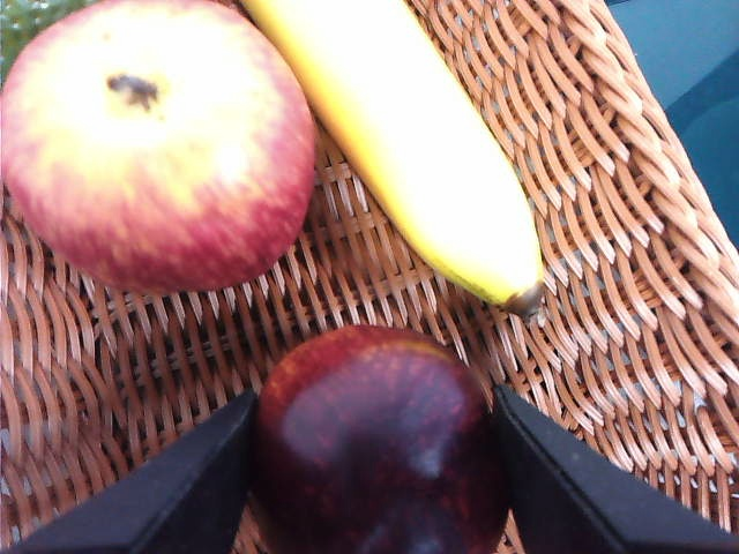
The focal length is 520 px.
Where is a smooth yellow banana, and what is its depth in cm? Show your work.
Pixel: (378, 83)
Edge pixels: (359, 175), (469, 100)
Apparent span = sqrt((469 - 359)^2 + (175 - 100)^2) = 133 px
Physical span ≈ 3.7 cm
Distance from the camera = focal length * physical span / apparent span = 520 * 3.7 / 133 = 14.5 cm
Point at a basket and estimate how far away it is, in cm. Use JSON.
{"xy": [627, 357], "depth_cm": 14.6}
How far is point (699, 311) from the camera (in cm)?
12.8
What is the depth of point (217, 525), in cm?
9.5
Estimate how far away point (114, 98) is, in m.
0.105
